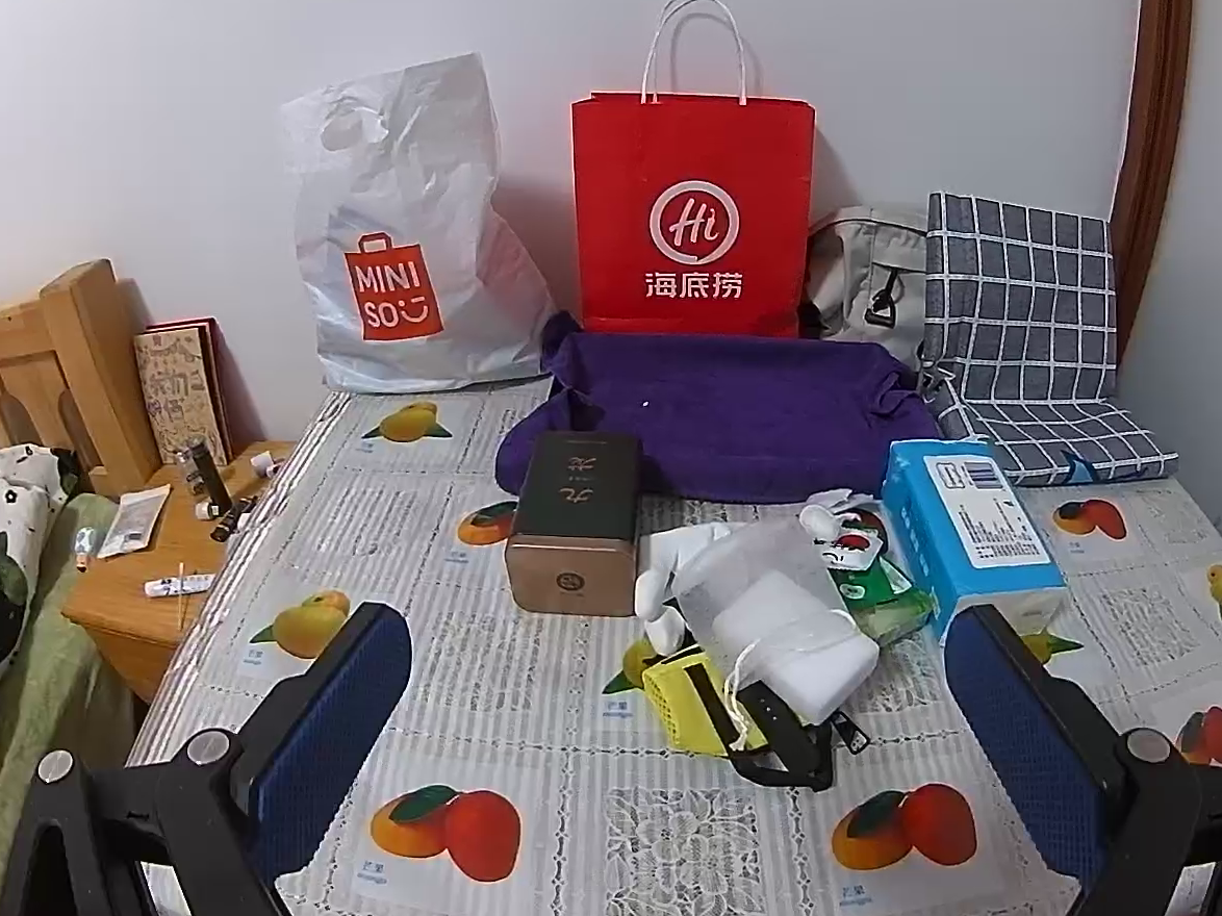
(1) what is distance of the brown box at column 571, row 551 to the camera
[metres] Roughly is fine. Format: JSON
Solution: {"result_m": 0.38}
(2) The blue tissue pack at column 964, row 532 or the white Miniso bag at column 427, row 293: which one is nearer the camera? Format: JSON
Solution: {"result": "blue tissue pack"}
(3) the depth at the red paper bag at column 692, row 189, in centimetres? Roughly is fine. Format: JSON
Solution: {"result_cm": 57}
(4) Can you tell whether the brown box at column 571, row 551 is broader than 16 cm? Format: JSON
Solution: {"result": false}
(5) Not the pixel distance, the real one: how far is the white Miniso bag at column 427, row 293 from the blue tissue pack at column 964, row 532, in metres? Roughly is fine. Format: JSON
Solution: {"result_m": 0.47}
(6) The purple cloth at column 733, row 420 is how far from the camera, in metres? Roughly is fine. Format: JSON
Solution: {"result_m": 0.59}
